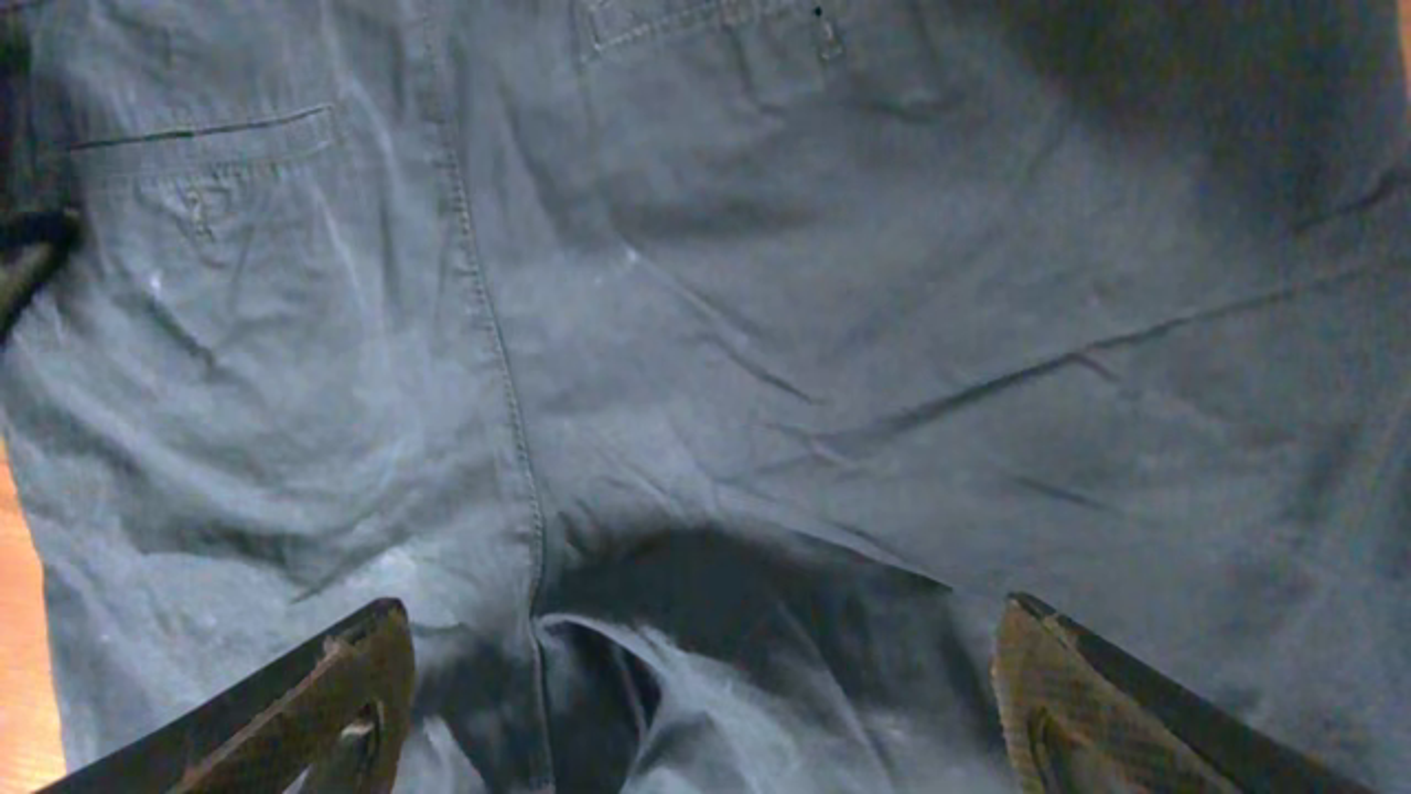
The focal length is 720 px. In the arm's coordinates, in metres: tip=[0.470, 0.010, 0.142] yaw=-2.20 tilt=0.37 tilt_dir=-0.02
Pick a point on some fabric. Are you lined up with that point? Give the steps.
Fabric: pixel (693, 334)
Spot straight below the gripper: (797, 443)
Gap right in the picture ≈ -0.035 m
Gap up in the picture ≈ 0.036 m
Picture right, in the arm's axes = (cos(yaw), sin(yaw)) = (cos(-2.20), sin(-2.20)) = (-0.589, -0.808)
Picture up, in the arm's axes = (-sin(yaw), cos(yaw)) = (0.808, -0.589)
Move = gap right × picture right + gap up × picture up = -0.035 × (-0.589, -0.808) + 0.036 × (0.808, -0.589) = (0.050, 0.007) m
Target = tip + move = (0.470, 0.010) + (0.050, 0.007) = (0.520, 0.017) m
Length of the move = √(0.050² + 0.007²) = 0.050 m
Lined up (within 0.02 m)? 0.050 ≥ 0.02, so no
